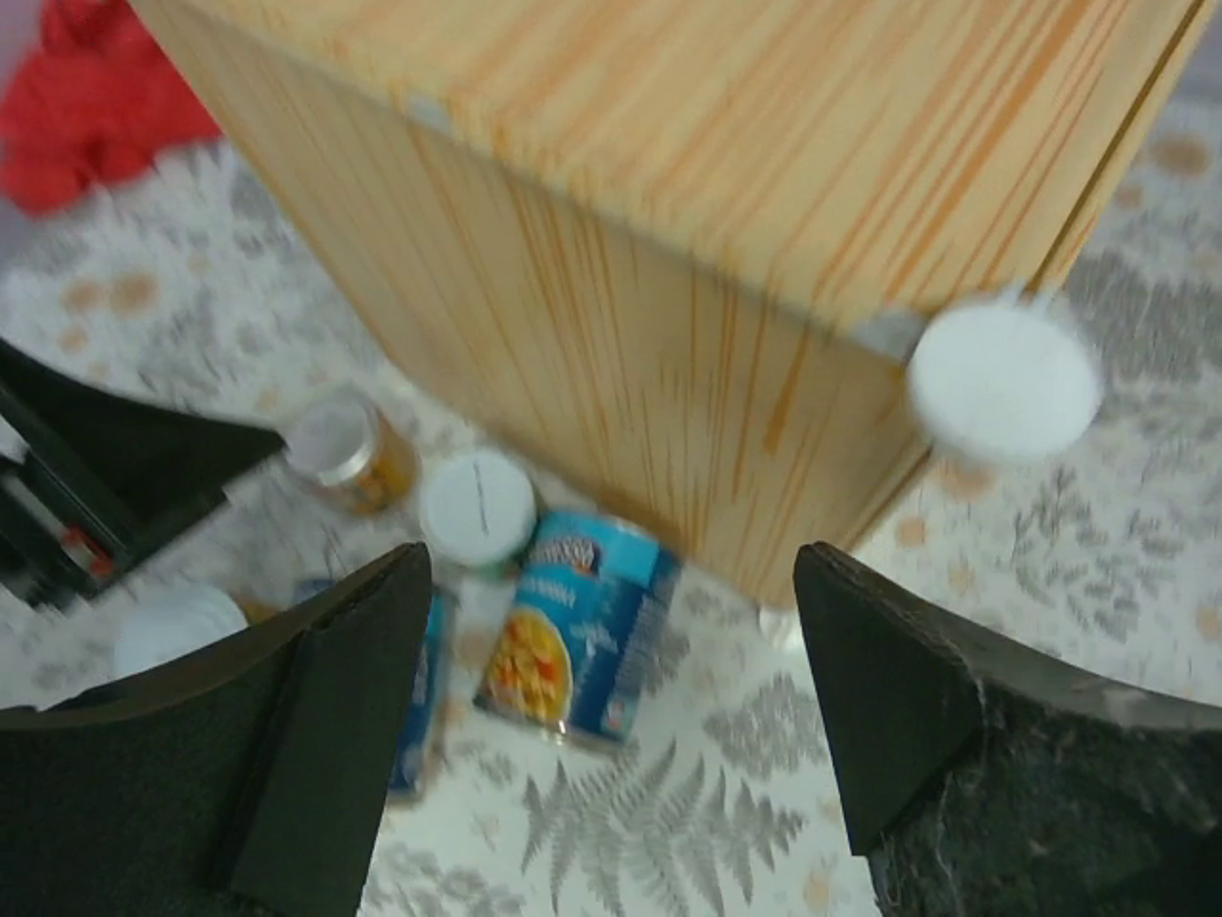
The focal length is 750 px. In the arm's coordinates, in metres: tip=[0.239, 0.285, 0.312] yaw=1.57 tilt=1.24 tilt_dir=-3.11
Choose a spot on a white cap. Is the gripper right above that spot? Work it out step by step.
White cap: pixel (478, 501)
Going straight down, the gripper lands at: (672, 688)
Offset right in the image ≈ -0.101 m
Offset up in the image ≈ 0.094 m
Image right, in the arm's axes = (cos(yaw), sin(yaw)) = (cos(1.57), sin(1.57)) = (0.001, 1.000)
Image up, in the arm's axes = (-sin(yaw), cos(yaw)) = (-1.000, 0.001)
Move = offset right · image right + offset up · image up = -0.101 · (0.001, 1.000) + 0.094 · (-1.000, 0.001) = (-0.094, -0.101) m
Goal = tip + move = (0.239, 0.285) + (-0.094, -0.101) = (0.145, 0.184) m
Distance to move = √((-0.094)² + (-0.101)²) = 0.138 m
Lined up (within 0.02 m)? 0.138 ≥ 0.02, so no
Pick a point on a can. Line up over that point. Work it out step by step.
Can: pixel (569, 660)
Going straight down, the gripper lands at: (672, 688)
Offset right in the image ≈ -0.046 m
Offset up in the image ≈ 0.007 m
Image right, in the arm's axes = (cos(yaw), sin(yaw)) = (cos(1.57), sin(1.57)) = (0.001, 1.000)
Image up, in the arm's axes = (-sin(yaw), cos(yaw)) = (-1.000, 0.001)
Move = offset right · image right + offset up · image up = -0.046 · (0.001, 1.000) + 0.007 · (-1.000, 0.001) = (-0.007, -0.046) m
Goal = tip + move = (0.239, 0.285) + (-0.007, -0.046) = (0.232, 0.239) m
Distance to move = √((-0.007)² + (-0.046)²) = 0.047 m
Already lined up (within 0.02 m)? 0.047 ≥ 0.02, so no
